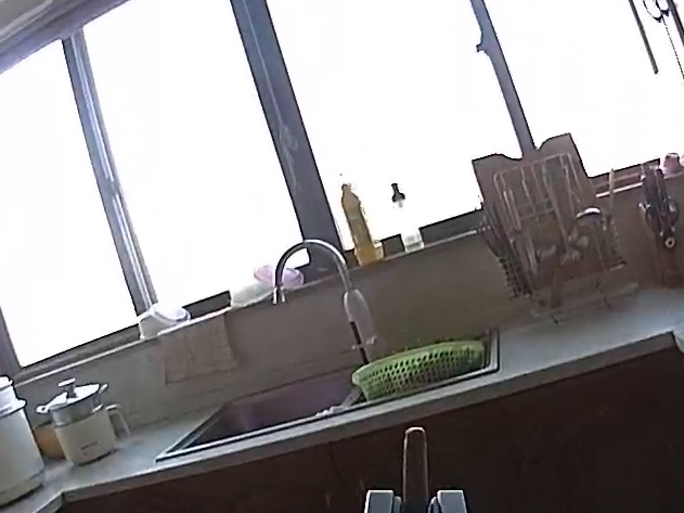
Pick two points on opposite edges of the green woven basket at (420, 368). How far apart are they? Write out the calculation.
Physical span ≈ 28.3 cm
Opposite edges: (358, 388), (484, 346)
Apparent span = sqrt((484 - 358)^2 + (388 - 346)^2) = 133 px
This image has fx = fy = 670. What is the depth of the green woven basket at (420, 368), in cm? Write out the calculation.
Distance = focal length * physical span / apparent span = 670 * 28.3 / 133 = 142.6 cm
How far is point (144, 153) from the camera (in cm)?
200.3
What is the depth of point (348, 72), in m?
1.866
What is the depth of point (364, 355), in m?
1.677
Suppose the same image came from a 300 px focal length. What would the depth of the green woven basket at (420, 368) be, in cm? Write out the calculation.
Distance = focal length * physical span / apparent span = 300 * 28.3 / 133 = 63.8 cm
